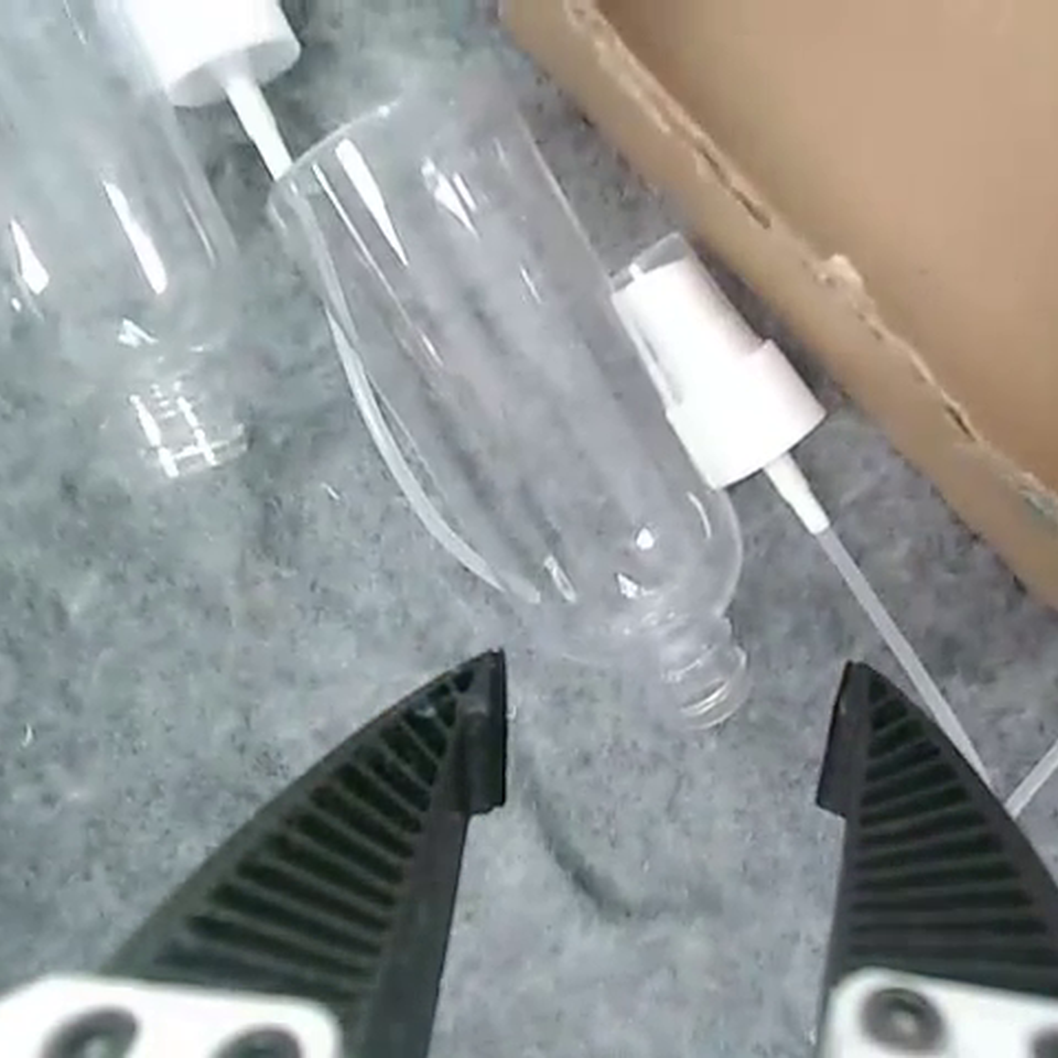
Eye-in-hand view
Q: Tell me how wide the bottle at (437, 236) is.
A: Maybe 0.051 meters.
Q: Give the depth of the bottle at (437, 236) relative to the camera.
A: It's roughly 0.186 meters from the lens.
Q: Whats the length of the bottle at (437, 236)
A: Roughly 0.131 meters at its longest.
